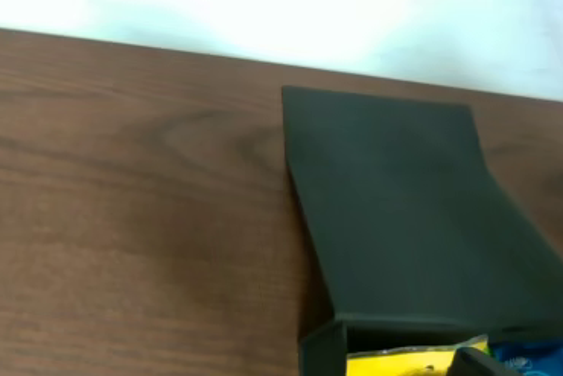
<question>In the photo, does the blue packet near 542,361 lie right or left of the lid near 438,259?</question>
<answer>right</answer>
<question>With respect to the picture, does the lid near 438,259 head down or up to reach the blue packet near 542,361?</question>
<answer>down</answer>
